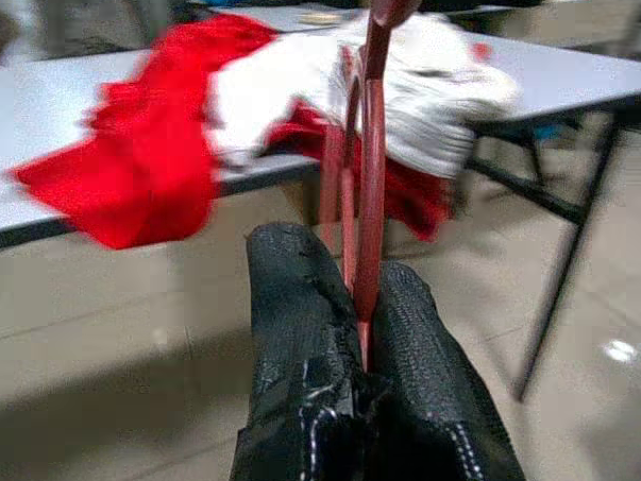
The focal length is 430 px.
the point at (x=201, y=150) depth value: 34.9 cm
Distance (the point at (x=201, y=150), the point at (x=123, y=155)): 7.4 cm
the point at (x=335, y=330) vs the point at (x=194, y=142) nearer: the point at (x=335, y=330)
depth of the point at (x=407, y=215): 41.3 cm
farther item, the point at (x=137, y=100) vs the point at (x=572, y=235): the point at (x=572, y=235)
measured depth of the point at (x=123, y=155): 36.8 cm
